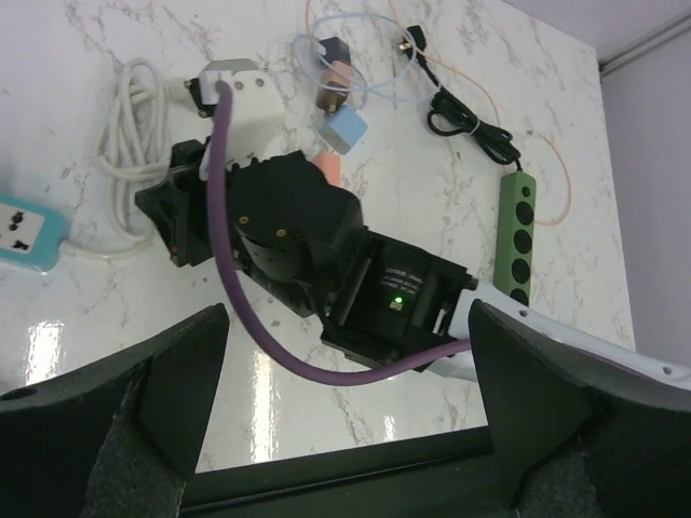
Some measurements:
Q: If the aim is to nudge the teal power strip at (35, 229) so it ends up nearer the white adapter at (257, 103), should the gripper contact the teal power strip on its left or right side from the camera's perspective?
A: left
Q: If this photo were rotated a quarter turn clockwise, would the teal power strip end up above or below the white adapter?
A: above
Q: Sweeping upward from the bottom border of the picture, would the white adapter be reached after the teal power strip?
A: yes
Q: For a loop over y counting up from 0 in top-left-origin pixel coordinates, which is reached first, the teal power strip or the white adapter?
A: the white adapter
